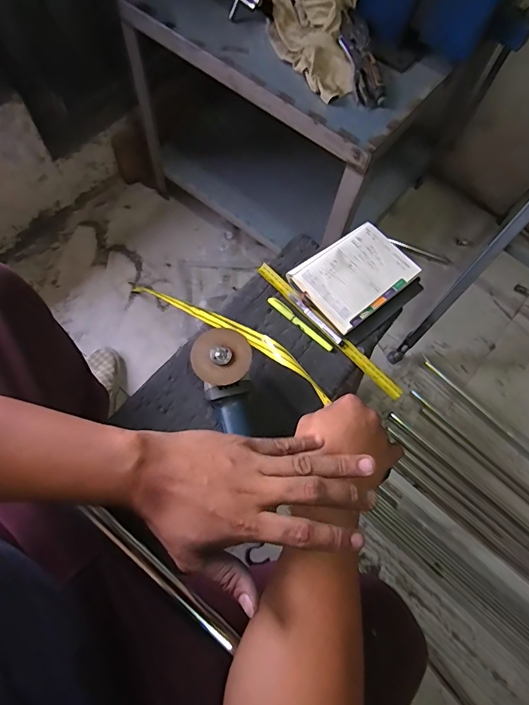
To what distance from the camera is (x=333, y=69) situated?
770 millimetres

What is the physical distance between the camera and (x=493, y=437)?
114.4cm

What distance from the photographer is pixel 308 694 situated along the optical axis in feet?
1.022

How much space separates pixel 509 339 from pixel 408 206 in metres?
0.523

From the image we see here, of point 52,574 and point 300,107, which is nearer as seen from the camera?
point 52,574

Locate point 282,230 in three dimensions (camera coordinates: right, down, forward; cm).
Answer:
(5.0, -34.1, 119.8)

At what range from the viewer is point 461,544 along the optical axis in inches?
40.77

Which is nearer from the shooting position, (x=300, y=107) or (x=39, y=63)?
(x=300, y=107)

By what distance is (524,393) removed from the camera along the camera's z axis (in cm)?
116.5

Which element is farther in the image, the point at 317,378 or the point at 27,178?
the point at 27,178

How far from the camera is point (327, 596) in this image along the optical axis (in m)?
0.347

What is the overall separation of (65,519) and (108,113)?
3.951 feet

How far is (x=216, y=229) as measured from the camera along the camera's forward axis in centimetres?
126.5

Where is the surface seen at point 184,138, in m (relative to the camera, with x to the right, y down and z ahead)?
(-0.239, -0.641, 1.277)

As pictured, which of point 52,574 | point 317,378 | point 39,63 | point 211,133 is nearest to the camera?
point 52,574

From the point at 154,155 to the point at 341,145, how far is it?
2.115ft

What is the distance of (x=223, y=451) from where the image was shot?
35.7cm

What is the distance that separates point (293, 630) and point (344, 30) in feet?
3.072

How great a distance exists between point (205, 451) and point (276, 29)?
82.1cm

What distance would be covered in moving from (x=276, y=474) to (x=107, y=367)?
0.835 metres

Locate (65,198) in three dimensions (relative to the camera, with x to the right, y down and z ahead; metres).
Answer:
(-0.583, -0.449, 1.249)

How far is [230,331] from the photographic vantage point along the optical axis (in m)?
0.641

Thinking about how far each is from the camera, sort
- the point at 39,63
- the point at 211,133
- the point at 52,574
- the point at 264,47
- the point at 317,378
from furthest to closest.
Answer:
the point at 211,133, the point at 39,63, the point at 264,47, the point at 317,378, the point at 52,574
